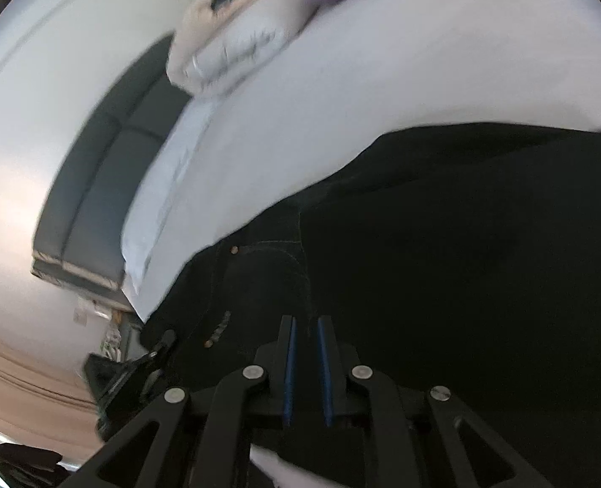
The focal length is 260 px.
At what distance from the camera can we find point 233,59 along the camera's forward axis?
2.653 feet

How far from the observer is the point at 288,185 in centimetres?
34.3

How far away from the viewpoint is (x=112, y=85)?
3.511 feet

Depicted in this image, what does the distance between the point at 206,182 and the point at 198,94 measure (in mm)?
734

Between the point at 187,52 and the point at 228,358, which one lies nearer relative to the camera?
the point at 228,358

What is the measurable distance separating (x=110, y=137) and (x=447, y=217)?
5.321 ft

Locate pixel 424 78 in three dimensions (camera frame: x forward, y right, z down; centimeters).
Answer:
(23.3, 14.4, -19.6)

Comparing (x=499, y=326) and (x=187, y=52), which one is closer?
(x=499, y=326)

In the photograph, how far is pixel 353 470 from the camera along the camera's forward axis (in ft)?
0.370

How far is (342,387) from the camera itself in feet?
0.239

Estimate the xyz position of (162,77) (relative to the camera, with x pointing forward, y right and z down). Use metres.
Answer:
(1.260, -0.908, -1.105)

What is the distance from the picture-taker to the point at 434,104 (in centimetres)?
21.2

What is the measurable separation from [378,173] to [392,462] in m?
0.193

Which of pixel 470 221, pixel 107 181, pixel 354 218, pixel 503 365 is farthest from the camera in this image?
pixel 107 181

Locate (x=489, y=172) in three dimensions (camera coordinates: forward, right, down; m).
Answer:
(0.129, 0.120, -0.047)

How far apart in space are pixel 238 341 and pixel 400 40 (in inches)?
18.59

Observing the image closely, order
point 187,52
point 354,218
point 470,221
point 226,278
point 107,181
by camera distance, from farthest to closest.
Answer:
point 107,181 > point 187,52 > point 226,278 > point 354,218 > point 470,221

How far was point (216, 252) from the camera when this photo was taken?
1.116 feet

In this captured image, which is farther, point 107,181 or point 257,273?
point 107,181

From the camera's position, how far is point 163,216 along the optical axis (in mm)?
887

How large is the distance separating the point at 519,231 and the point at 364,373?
11.8 cm

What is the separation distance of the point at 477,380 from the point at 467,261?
67mm

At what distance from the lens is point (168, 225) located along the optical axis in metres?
0.801
